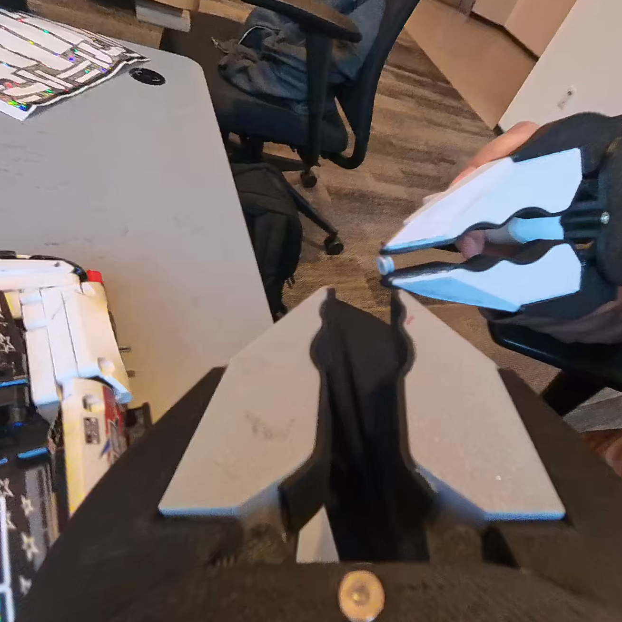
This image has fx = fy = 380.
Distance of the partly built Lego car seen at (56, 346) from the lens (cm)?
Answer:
around 19.2 cm
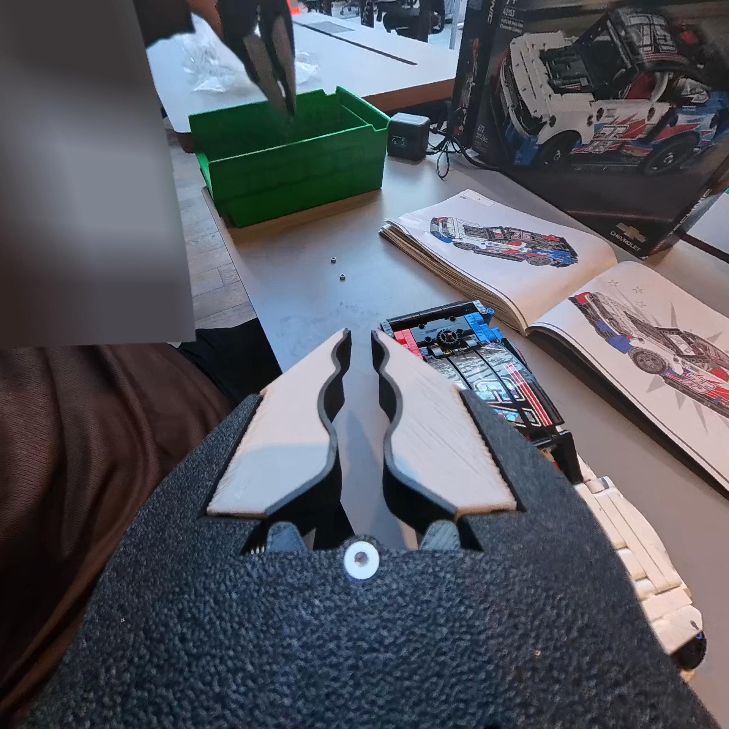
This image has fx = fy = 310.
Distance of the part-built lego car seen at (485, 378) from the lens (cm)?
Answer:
around 23.7 cm
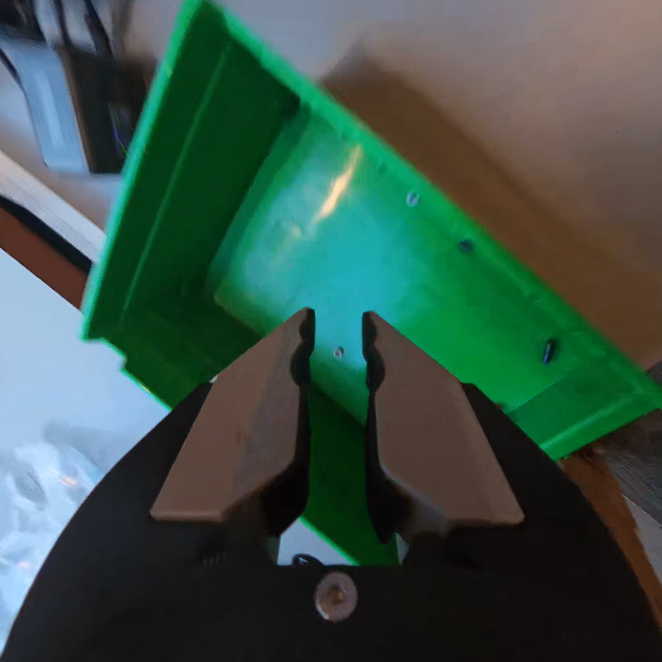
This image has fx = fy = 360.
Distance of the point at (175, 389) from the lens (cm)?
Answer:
around 25.3 cm
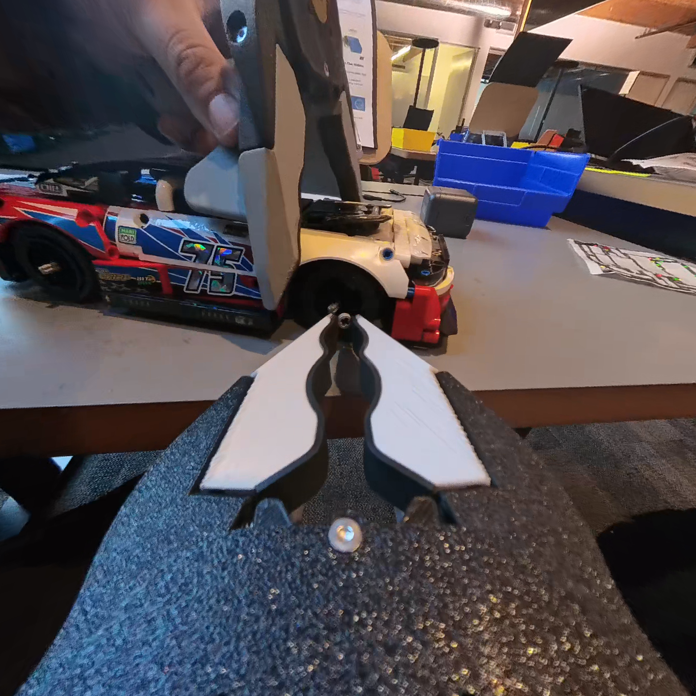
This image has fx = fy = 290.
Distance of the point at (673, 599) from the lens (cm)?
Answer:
around 38.3 cm
